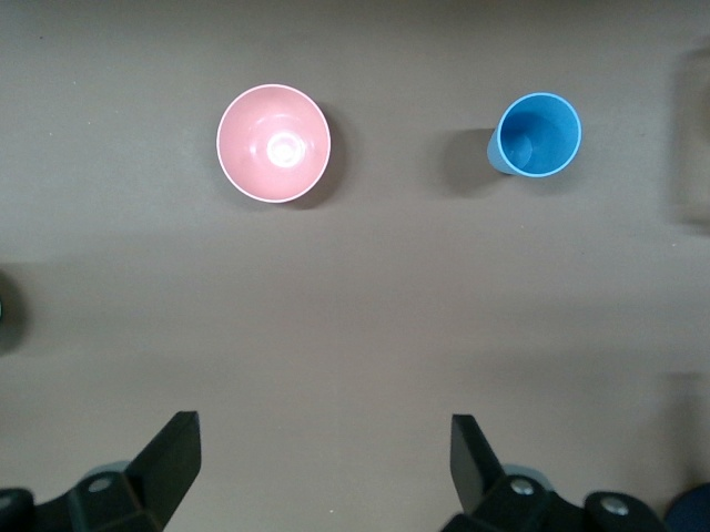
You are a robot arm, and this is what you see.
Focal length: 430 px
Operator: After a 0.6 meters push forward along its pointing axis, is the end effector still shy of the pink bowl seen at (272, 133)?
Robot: No.
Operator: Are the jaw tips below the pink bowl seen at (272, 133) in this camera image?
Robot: Yes.
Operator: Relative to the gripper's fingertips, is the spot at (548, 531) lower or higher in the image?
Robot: Lower.
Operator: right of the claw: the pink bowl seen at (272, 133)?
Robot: No.
